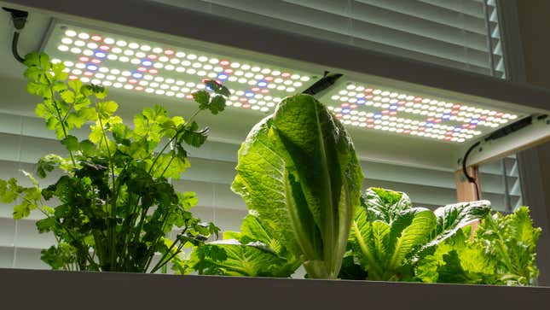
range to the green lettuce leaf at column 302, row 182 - 112.4 centimetres
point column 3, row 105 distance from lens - 132.8 centimetres
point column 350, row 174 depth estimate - 115.9 centimetres
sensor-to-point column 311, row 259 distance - 113.2 centimetres
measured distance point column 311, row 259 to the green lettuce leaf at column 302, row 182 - 9.3 centimetres
